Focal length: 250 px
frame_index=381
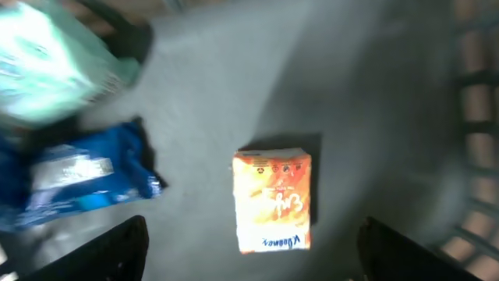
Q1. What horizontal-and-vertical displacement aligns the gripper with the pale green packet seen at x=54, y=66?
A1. You point straight at the pale green packet seen at x=54, y=66 after moving 3.9 inches to the left and 2.0 inches up.

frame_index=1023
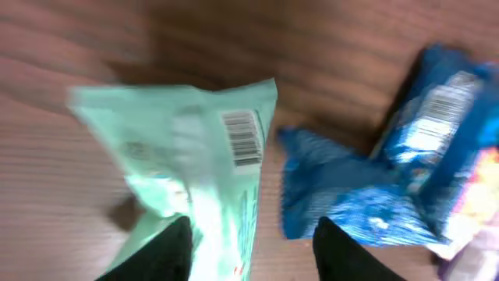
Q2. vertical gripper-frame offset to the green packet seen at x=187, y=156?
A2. In the eye-in-hand camera, the up/down gap between the gripper's aim and the green packet seen at x=187, y=156 is 0.9 inches up.

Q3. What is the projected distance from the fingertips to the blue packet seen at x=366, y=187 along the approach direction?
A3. The fingertips would draw even with the blue packet seen at x=366, y=187 after a forward move of 1.4 inches.

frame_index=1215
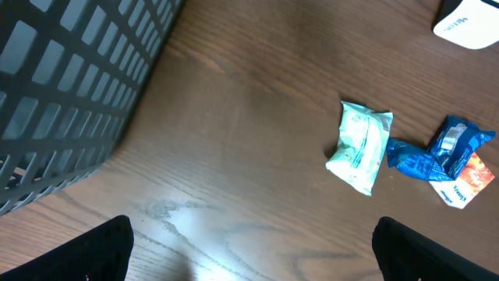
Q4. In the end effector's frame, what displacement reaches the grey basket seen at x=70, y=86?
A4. The fingertips will meet the grey basket seen at x=70, y=86 after a gripper-frame move of 5.2 inches to the left, 1.1 inches up and 4.3 inches forward.

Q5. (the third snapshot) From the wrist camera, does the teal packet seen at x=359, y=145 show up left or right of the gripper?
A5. Relative to the end effector, the teal packet seen at x=359, y=145 falls on the right.

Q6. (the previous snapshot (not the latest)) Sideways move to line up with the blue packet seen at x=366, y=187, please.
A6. The left/right gap between the gripper fingers and the blue packet seen at x=366, y=187 measures 2.4 inches to the right.

